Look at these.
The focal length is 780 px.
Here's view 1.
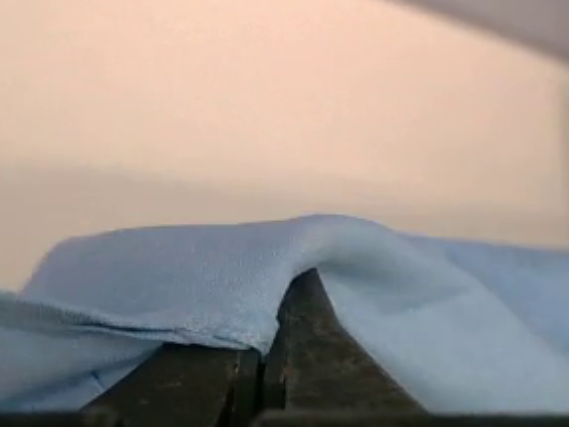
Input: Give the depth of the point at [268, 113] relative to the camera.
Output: Approx. 64 centimetres.
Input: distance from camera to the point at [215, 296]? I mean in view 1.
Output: Approx. 12 centimetres.
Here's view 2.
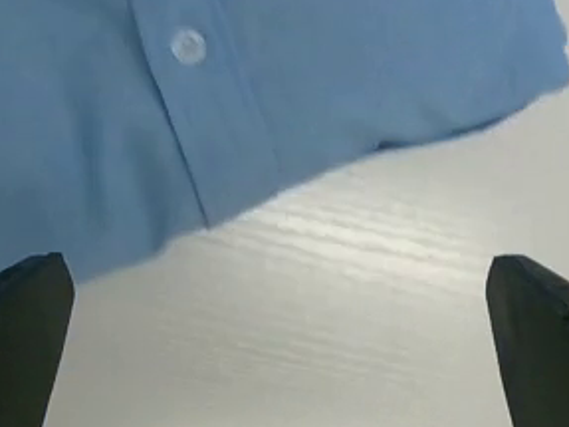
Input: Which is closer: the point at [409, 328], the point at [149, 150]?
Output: The point at [149, 150].
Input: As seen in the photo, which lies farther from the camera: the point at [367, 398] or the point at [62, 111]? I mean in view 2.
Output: The point at [367, 398].
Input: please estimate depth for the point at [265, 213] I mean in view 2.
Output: Approx. 31 centimetres.
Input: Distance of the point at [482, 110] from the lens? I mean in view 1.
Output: Approx. 78 centimetres.
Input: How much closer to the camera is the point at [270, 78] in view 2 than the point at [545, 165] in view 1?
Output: 49 centimetres.
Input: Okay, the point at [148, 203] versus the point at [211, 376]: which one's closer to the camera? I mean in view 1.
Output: The point at [211, 376].
